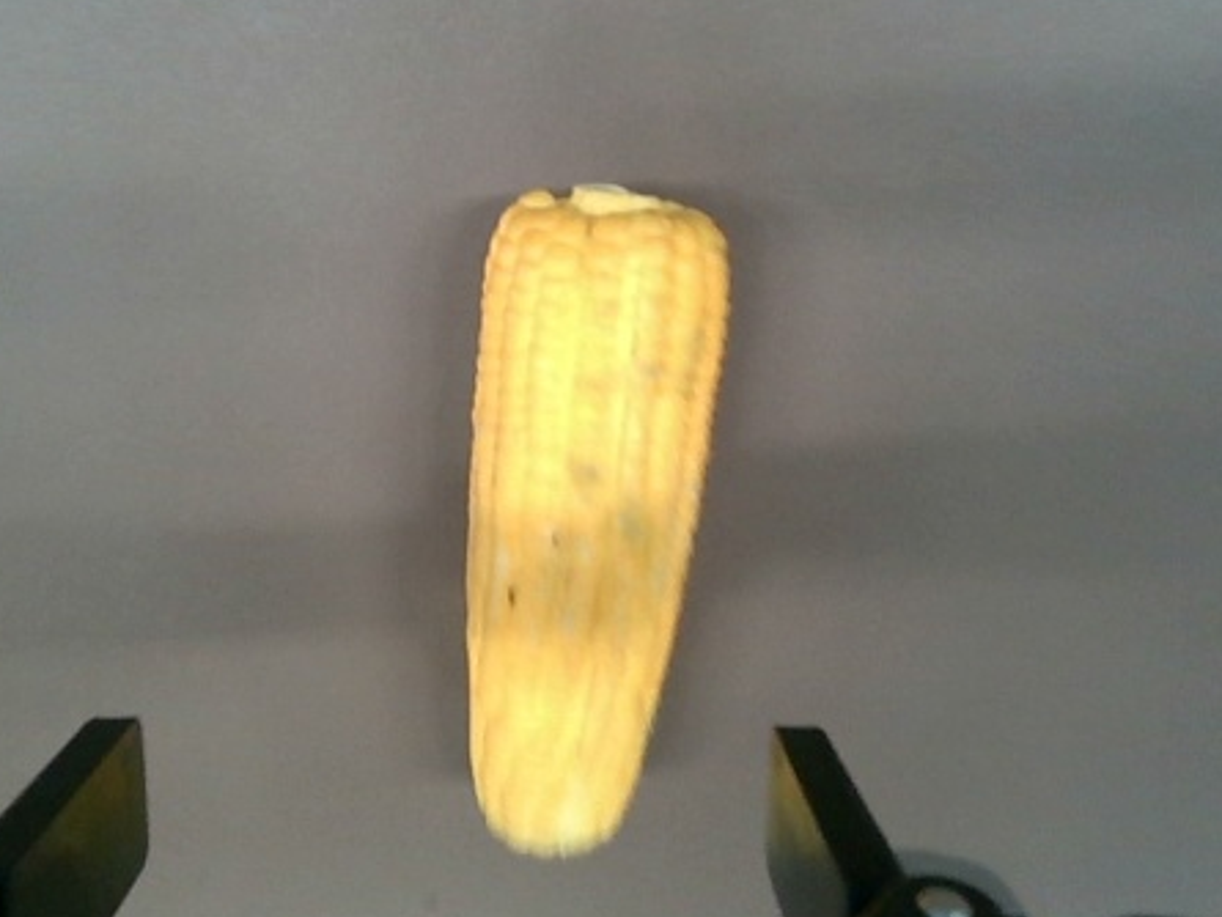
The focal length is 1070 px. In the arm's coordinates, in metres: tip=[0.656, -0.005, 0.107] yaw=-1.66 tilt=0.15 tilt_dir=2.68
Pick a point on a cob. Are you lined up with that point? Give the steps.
Cob: pixel (586, 512)
Going straight down, the gripper lands at: (499, 571)
Offset right in the image: about 0.019 m
Offset up in the image: about 0.016 m
Image right, in the arm's axes = (cos(yaw), sin(yaw)) = (cos(-1.66), sin(-1.66)) = (-0.089, -0.996)
Image up, in the arm's axes = (-sin(yaw), cos(yaw)) = (0.996, -0.089)
Move = offset right * image right + offset up * image up = 0.019 * (-0.089, -0.996) + 0.016 * (0.996, -0.089) = (0.014, -0.020) m
New position = tip + move = (0.656, -0.005) + (0.014, -0.020) = (0.670, -0.025) m
Distance to move = sqrt(0.014^2 + (-0.020)^2) = 0.024 m
Lined up (within 0.02 m)? 0.024 >= 0.02, so no
